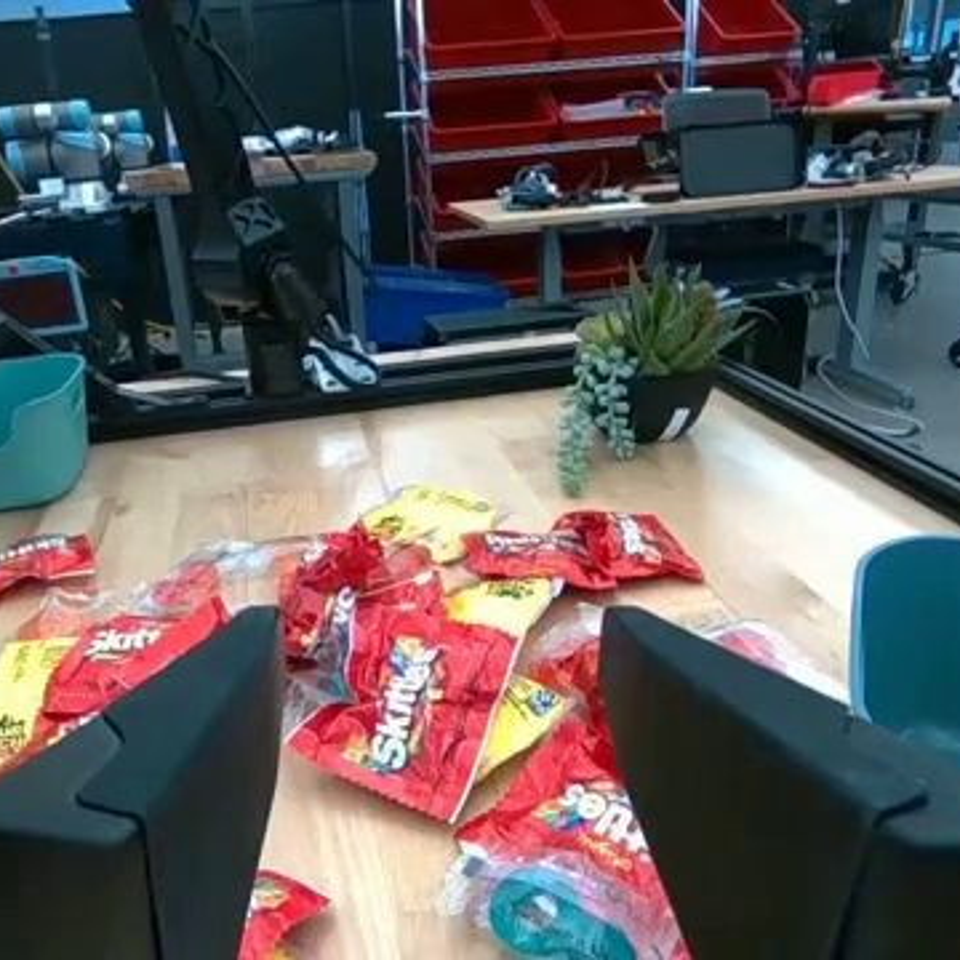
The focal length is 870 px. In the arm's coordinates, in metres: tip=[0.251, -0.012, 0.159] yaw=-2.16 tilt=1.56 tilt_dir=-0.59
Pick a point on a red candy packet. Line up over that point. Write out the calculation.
Red candy packet: pixel (49, 558)
Spot straight below the gripper: below the image
Offset right in the image ~ -0.215 m
Offset up in the image ~ 0.364 m
Image right, in the arm's axes = (cos(yaw), sin(yaw)) = (cos(-2.16), sin(-2.16)) = (-0.556, -0.831)
Image up, in the arm's axes = (-sin(yaw), cos(yaw)) = (0.831, -0.556)
Move = offset right * image right + offset up * image up = -0.215 * (-0.556, -0.831) + 0.364 * (0.831, -0.556) = (0.422, -0.024) m
Goal = tip + move = (0.251, -0.012) + (0.422, -0.024) = (0.673, -0.036) m
Distance to move = sqrt(0.422**2 + (-0.024)**2) = 0.423 m
Lined up to begin with (within 0.02 m)? 0.423 >= 0.02, so no
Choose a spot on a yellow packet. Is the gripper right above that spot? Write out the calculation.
Yellow packet: pixel (14, 684)
Spot straight below the gripper: below the image
Offset right in the image ~ -0.184 m
Offset up in the image ~ 0.230 m
Image right, in the arm's axes = (cos(yaw), sin(yaw)) = (cos(-2.16), sin(-2.16)) = (-0.556, -0.831)
Image up, in the arm's axes = (-sin(yaw), cos(yaw)) = (0.831, -0.556)
Move = offset right * image right + offset up * image up = -0.184 * (-0.556, -0.831) + 0.230 * (0.831, -0.556) = (0.293, 0.025) m
Goal = tip + move = (0.251, -0.012) + (0.293, 0.025) = (0.544, 0.013) m
Distance to move = sqrt(0.293**2 + 0.025**2) = 0.294 m
Lined up (within 0.02 m)? 0.294 >= 0.02, so no
